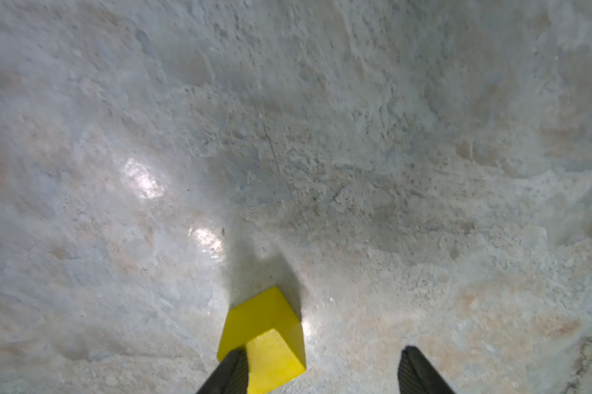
<question>How far do I shift left or right to line up with the yellow cube @ (264, 338)? Round it. Tell me briefly.</question>
<answer>Just about 2 centimeters left.</answer>
<question>What's the camera's distance to the yellow cube @ (264, 338)? Round it. Tell me briefly.</question>
<answer>Looks like 9 centimeters.</answer>
